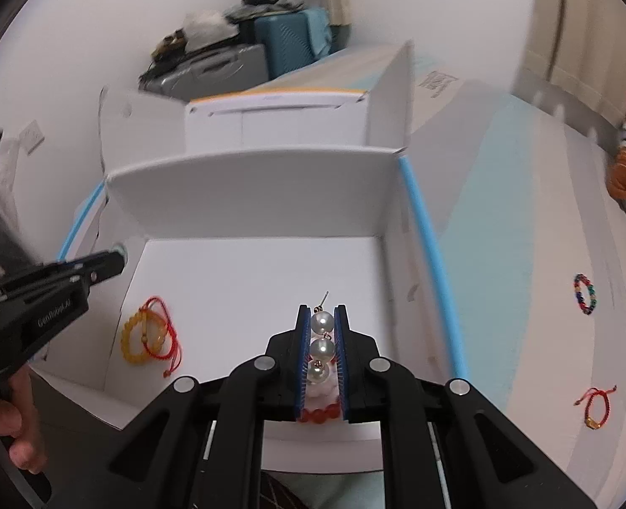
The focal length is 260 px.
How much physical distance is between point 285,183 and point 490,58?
1139 millimetres

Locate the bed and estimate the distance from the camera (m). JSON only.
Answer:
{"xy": [528, 229], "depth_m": 0.312}

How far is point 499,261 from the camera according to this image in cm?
27.6

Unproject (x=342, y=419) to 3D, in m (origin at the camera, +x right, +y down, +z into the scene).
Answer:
(0.023, 0.143, 0.190)

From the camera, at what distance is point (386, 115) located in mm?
277

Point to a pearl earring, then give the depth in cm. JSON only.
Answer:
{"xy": [322, 343], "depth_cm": 11.3}

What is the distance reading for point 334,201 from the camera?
0.264 meters

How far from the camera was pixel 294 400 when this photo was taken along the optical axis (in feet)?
0.210

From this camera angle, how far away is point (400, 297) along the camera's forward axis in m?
0.226

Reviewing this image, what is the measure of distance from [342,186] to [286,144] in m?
0.232

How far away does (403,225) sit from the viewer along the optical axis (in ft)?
0.691

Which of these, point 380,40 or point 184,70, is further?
point 380,40

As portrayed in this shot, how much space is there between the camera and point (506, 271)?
266mm

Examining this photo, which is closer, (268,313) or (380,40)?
(268,313)

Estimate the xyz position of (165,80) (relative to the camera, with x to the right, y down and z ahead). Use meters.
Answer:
(-0.444, -0.507, 0.546)

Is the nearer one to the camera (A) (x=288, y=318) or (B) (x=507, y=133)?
(A) (x=288, y=318)

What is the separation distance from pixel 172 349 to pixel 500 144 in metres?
0.757

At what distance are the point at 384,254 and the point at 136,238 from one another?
330mm

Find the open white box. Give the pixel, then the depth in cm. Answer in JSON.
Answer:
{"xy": [251, 195], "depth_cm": 26.1}

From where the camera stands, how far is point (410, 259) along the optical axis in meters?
0.194

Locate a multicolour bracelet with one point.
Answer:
(586,293)
